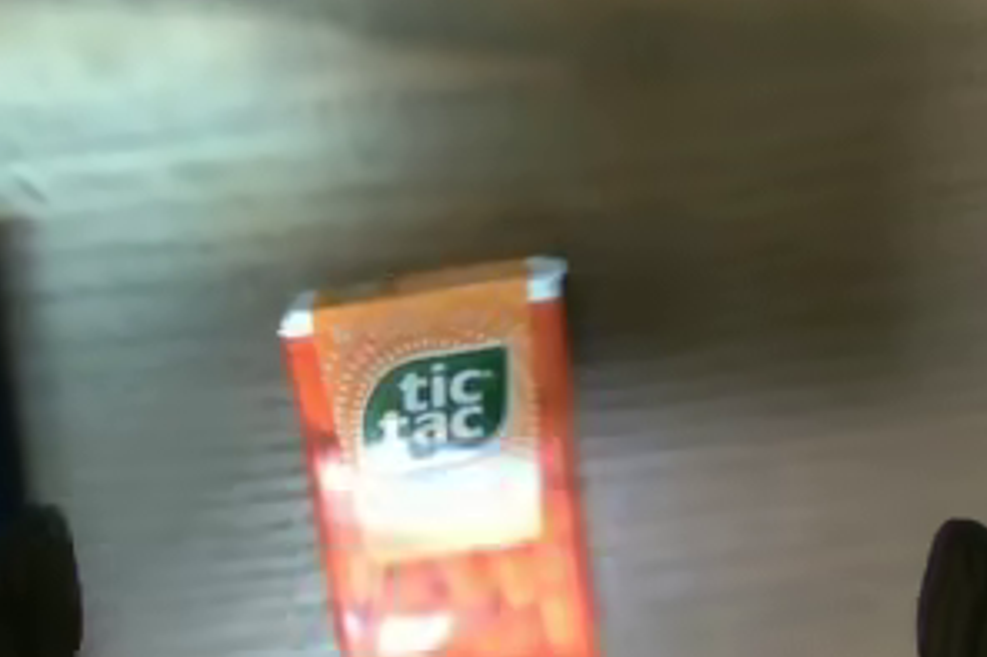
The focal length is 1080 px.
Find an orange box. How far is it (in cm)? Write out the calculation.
Location: (438, 491)
Edge pixels: (315, 514), (579, 478)
Apparent span = √((579 - 315)² + (514 - 478)²) = 266 px
True span ≈ 4.0 cm
Depth = focal length · true span / apparent span = 1080 · 4.0 / 266 = 16.2 cm
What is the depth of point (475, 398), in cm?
15.9
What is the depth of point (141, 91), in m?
0.170
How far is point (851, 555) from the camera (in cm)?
19.4
